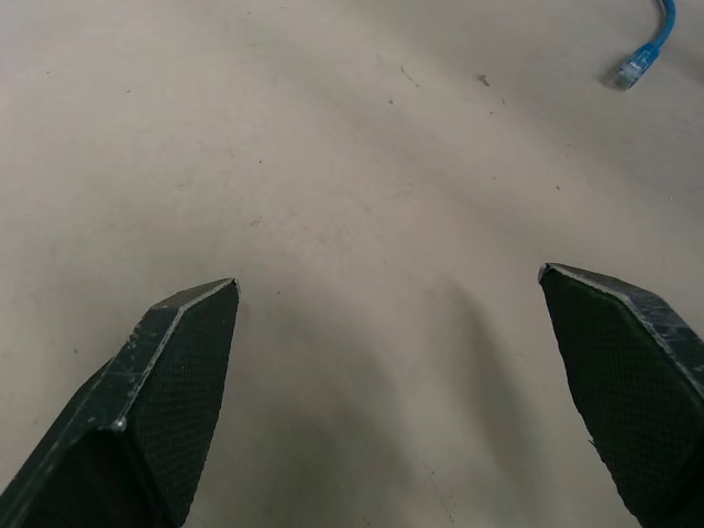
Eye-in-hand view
So how much further back is pixel 277,501 than pixel 668,485, then in millimetres? Roughly is fine.
-> 33mm
which of pixel 617,386 and pixel 408,127 does the camera see from farther away
[A] pixel 408,127
[B] pixel 617,386
-> [A] pixel 408,127
Is pixel 449,310 more than 60mm from where the picture was taken?
[A] No
[B] Yes
-> [B] Yes
How much farther from the camera is pixel 292,85 than pixel 518,454?
[A] 41mm
[B] 68mm
-> [B] 68mm
Between pixel 292,85 and pixel 408,127, what's the distance?
[A] 27mm
[B] 171mm
[C] 50mm
[D] 93mm
-> [C] 50mm
dist pixel 277,501 to pixel 617,386?
[A] 150mm
[B] 72mm
-> [B] 72mm
How far is pixel 668,485 away from pixel 449,310?
[A] 15mm
[B] 33mm
[C] 70mm
-> [C] 70mm
